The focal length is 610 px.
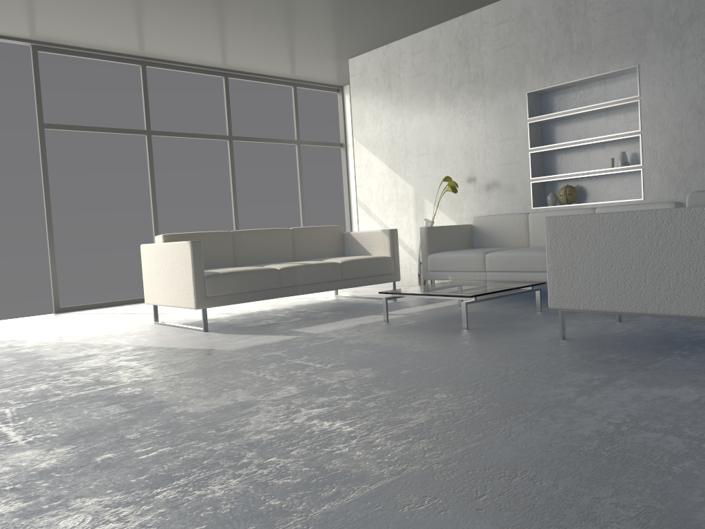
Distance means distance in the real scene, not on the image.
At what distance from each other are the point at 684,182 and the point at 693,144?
0.85 ft

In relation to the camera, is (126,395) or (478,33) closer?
(126,395)

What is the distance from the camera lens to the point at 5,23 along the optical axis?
201 inches

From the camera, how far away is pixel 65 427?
199cm

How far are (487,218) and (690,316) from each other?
2.89m

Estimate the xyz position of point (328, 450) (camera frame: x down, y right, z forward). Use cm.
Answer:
(49, -6, 162)

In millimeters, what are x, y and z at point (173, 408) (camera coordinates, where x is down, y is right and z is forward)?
(504, -627, 2143)

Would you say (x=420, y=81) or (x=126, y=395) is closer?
(x=126, y=395)

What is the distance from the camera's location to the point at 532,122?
520 centimetres

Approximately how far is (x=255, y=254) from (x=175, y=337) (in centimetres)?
124

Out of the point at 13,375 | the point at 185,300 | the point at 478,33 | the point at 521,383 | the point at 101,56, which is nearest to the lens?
the point at 521,383

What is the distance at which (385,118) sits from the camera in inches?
253

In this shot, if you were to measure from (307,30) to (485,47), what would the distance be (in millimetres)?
1652

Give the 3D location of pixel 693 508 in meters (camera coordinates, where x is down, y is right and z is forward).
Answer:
(0.47, 0.66, 1.18)

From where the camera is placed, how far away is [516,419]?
178cm

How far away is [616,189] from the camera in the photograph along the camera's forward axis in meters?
4.86

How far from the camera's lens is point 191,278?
3.89 m

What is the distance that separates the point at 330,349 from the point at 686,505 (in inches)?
79.4

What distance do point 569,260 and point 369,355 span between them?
3.34 feet

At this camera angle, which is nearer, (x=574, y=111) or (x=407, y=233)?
(x=574, y=111)

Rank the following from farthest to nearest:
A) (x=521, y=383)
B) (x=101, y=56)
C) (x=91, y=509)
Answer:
1. (x=101, y=56)
2. (x=521, y=383)
3. (x=91, y=509)

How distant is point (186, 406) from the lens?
7.09 ft

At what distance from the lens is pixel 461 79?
5645 millimetres
